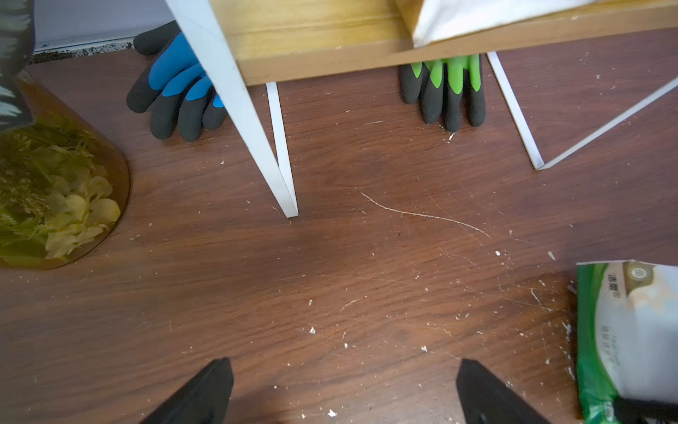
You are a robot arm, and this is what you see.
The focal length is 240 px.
If the robot finishes with the green glove at [444, 91] and moves on to the blue glove at [176, 84], is its sideways motion in the image to the right or left?
left
From the camera's perspective, if the gripper moves sideways to knock the green glove at [444, 91] aside, is the gripper side farthest from the green glove at [444, 91] its right or left?
left
